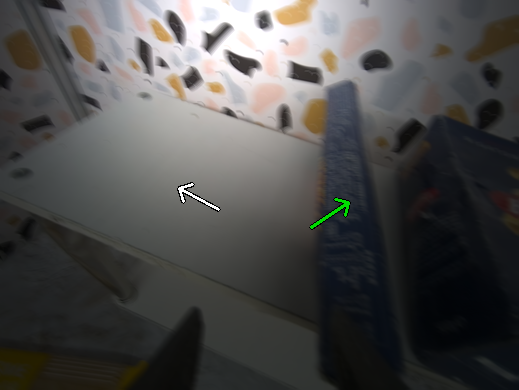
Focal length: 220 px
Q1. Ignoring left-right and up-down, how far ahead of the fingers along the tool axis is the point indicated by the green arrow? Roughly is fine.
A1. 61 mm

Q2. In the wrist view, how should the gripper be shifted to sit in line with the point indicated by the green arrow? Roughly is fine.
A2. Right by 54 mm, up by 19 mm

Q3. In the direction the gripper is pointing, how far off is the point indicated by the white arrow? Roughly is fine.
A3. 121 mm

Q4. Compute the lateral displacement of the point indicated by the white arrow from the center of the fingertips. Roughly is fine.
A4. Left by 78 mm

